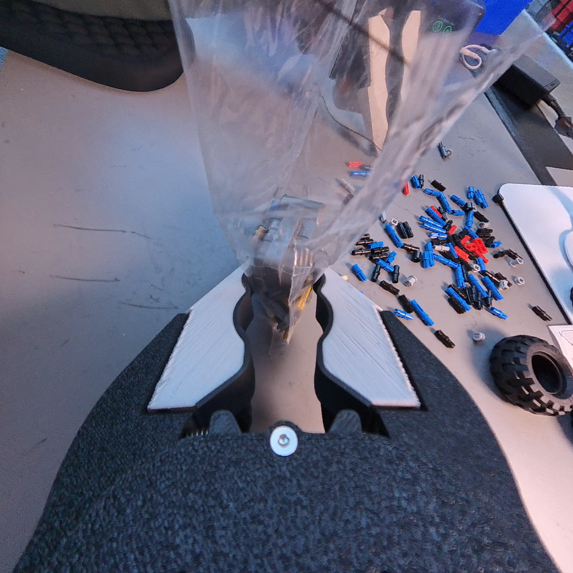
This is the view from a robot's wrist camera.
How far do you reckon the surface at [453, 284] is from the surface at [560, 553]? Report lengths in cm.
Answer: 18
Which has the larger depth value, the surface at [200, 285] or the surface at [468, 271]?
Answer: surface at [468, 271]
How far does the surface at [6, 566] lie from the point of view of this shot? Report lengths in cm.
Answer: 10
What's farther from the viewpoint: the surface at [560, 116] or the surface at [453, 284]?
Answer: surface at [560, 116]
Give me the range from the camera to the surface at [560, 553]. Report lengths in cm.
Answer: 15
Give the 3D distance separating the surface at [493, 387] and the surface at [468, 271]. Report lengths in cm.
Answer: 10
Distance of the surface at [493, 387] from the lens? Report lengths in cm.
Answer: 19
